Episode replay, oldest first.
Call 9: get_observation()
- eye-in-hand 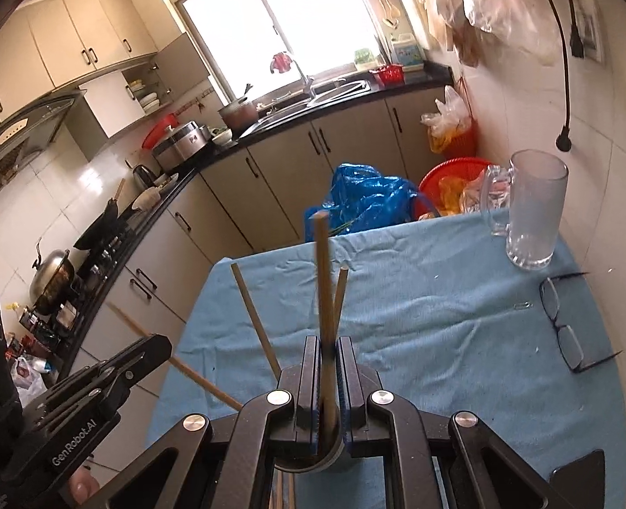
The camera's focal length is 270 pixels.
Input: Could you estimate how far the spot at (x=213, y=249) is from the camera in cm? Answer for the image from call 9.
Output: 147.3
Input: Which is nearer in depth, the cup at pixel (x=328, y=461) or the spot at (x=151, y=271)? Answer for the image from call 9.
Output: cup at pixel (x=328, y=461)
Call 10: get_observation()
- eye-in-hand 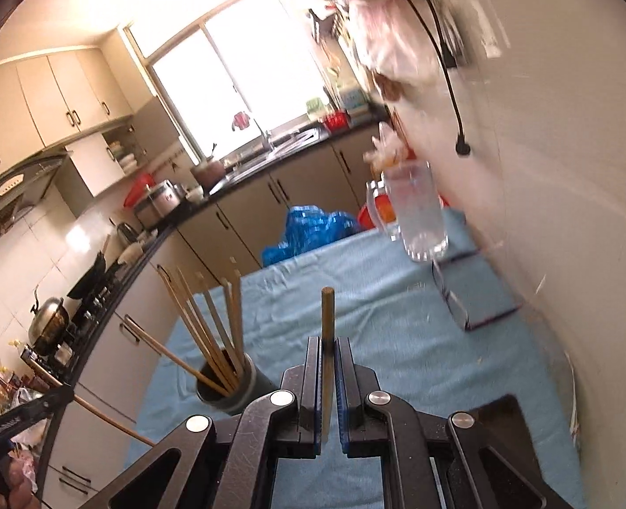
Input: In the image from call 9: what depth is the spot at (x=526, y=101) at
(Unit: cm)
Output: 42.0
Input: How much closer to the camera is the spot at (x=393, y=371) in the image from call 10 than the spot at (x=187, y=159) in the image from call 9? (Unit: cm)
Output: 108.7
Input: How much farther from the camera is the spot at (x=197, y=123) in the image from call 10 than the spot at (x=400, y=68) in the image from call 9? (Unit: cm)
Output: 77.4
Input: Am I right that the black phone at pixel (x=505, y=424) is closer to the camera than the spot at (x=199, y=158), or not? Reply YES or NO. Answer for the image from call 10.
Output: YES.
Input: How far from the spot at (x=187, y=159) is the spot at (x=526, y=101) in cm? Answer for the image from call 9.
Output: 157.9
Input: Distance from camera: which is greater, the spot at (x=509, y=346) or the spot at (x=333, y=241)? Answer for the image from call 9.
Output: spot at (x=333, y=241)
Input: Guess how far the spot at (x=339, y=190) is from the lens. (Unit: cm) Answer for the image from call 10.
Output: 143.9
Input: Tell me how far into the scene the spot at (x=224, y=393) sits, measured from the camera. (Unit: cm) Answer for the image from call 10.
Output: 29.4
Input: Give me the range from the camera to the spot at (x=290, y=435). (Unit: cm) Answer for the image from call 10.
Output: 6.3
